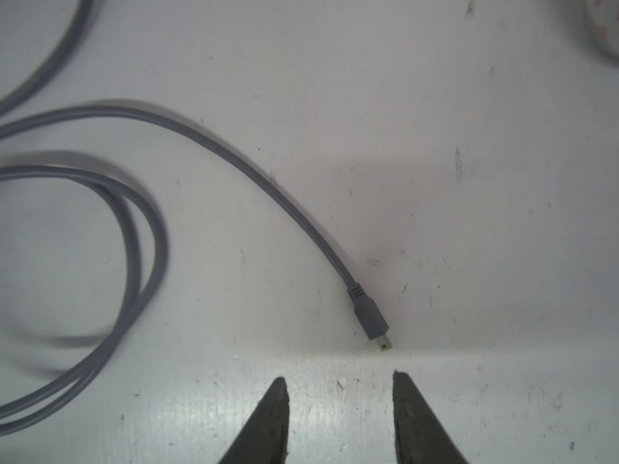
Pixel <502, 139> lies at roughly 14.2 cm from the camera.
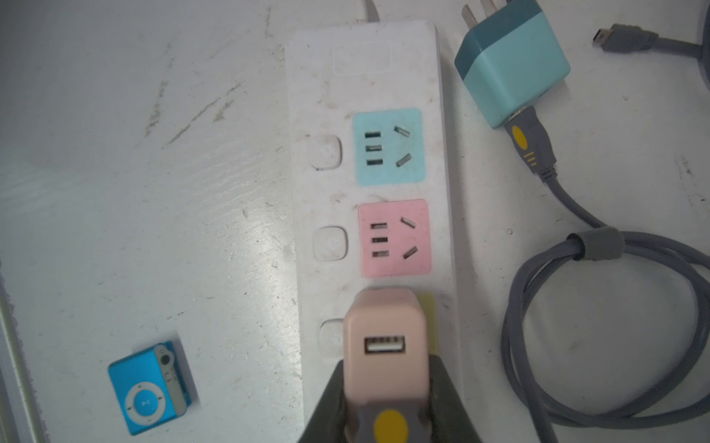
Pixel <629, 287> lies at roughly 15.0 cm from the camera.
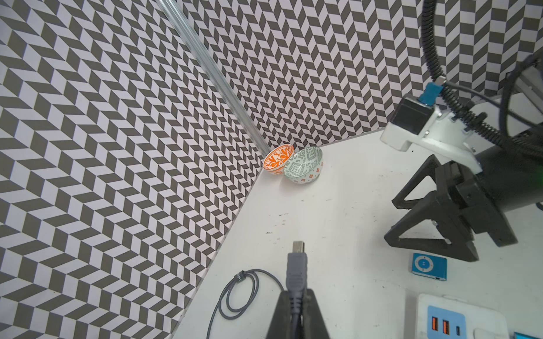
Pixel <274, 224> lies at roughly 49.2 cm from the camera.
